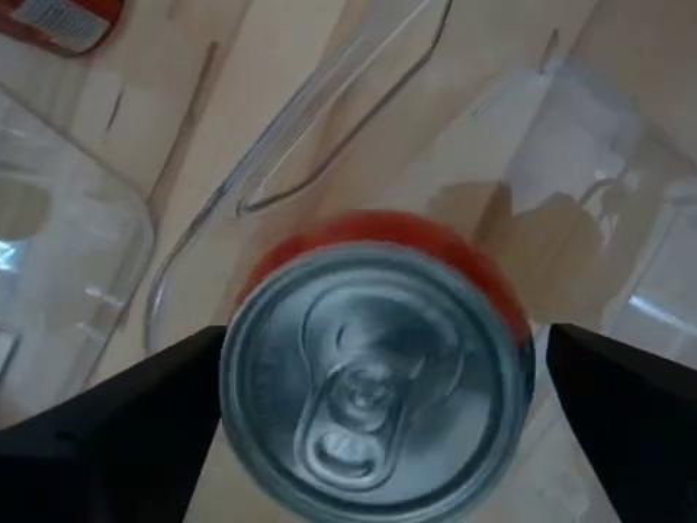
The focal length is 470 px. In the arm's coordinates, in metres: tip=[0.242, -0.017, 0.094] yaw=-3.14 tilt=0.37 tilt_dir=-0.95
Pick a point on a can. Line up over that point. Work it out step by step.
Can: at (378, 365)
Going straight down, the gripper lands at: (385, 347)
Gap right in the picture ≈ 0.001 m
Gap up in the picture ≈ 0.001 m
Picture right, in the arm's axes = (cos(yaw), sin(yaw)) = (cos(-3.14), sin(-3.14)) = (-1.000, -0.002)
Picture up, in the arm's axes = (-sin(yaw), cos(yaw)) = (0.002, -1.000)
Move = gap right × picture right + gap up × picture up = 0.001 × (-1.000, -0.002) + 0.001 × (0.002, -1.000) = (-0.001, -0.001) m
Target = tip + move = (0.242, -0.017) + (-0.001, -0.001) = (0.241, -0.018) m
Distance to move = √((-0.001)² + (-0.001)²) = 0.001 m
Lined up before the move (within 0.02 m)? 0.001 < 0.02, so yes
